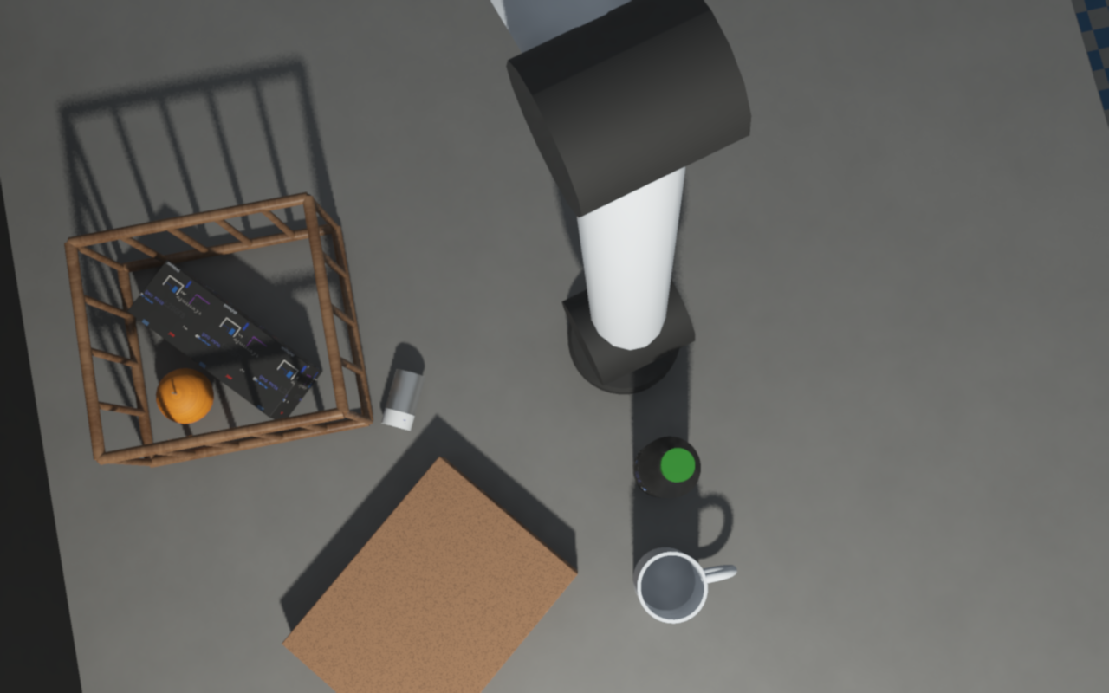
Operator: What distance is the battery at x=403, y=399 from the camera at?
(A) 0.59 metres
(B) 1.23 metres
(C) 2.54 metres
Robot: (B)
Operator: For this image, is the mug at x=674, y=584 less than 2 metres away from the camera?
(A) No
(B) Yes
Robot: (B)
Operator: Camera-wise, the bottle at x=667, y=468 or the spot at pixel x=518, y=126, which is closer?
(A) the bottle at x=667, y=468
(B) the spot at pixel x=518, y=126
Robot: (A)
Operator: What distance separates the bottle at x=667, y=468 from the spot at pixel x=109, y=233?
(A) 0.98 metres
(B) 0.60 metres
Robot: (B)
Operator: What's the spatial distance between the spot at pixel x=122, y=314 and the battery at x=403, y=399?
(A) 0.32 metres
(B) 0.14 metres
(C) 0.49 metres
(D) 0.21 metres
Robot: (A)
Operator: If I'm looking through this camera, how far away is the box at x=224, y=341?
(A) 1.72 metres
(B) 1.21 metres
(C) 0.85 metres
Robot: (B)
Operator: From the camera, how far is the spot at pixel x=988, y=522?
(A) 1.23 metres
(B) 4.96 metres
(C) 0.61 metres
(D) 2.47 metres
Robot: (A)
